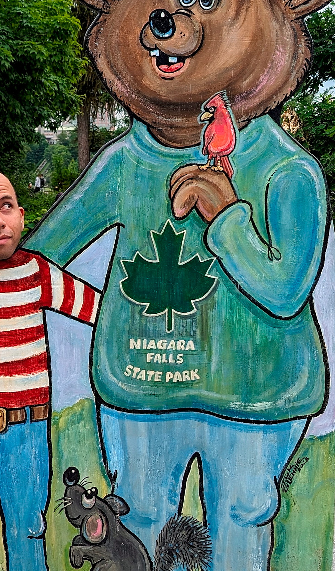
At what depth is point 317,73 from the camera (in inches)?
345

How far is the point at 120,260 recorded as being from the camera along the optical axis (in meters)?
2.74

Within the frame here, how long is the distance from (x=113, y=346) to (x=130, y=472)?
1.62 feet

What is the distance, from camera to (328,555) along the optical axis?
2.94m

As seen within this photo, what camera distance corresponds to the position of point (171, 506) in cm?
286

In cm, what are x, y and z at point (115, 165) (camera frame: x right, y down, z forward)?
(-20, -45, 271)

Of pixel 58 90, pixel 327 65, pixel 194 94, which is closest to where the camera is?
pixel 194 94

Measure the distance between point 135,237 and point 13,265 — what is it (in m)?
0.47

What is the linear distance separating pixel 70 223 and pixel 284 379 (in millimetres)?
1013

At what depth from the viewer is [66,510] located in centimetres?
280

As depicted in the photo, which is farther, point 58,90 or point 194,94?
point 58,90

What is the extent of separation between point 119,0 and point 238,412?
5.28 ft

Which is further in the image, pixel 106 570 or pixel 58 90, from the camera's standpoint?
pixel 58 90

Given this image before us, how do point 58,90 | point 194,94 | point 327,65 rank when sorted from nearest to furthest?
point 194,94 → point 327,65 → point 58,90

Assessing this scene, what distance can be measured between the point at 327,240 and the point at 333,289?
0.19 meters

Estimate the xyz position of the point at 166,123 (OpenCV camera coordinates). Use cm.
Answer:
(0, -60, 270)

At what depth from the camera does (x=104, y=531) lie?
2.82 m

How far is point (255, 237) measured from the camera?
2.78 meters

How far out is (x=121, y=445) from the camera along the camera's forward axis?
110 inches

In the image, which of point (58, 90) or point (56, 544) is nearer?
point (56, 544)

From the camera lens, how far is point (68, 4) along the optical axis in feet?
47.4

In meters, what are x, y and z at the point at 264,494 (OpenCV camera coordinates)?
(0.38, 0.81, 2.88)

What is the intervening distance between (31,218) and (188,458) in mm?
8682
